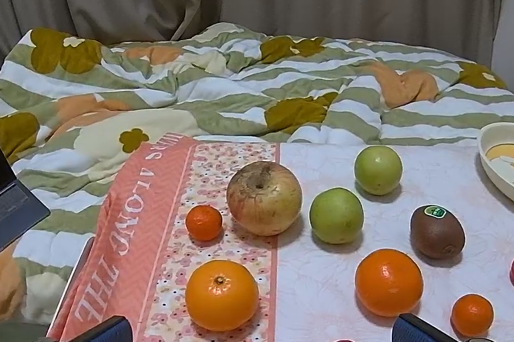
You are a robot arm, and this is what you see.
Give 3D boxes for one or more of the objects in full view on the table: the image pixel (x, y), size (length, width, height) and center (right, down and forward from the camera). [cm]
1. orange fruit: [472, 315]; [3.7, 3.0, 2.9]; [17.7, 11.9, 28.9] cm
2. orange fruit: [221, 295]; [5.3, 4.6, 4.7]; [-2.8, 10.4, 30.7] cm
3. orange fruit: [388, 282]; [5.3, 4.4, 4.2]; [10.6, 9.6, 31.3] cm
4. brown kiwi: [436, 233]; [5.1, 4.3, 4.0]; [17.3, 6.0, 36.0] cm
5. green round fruit: [336, 215]; [4.9, 3.7, 4.8]; [7.4, 4.8, 37.7] cm
6. orange fruit: [203, 222]; [3.3, 2.2, 2.9]; [-5.2, 5.4, 39.3] cm

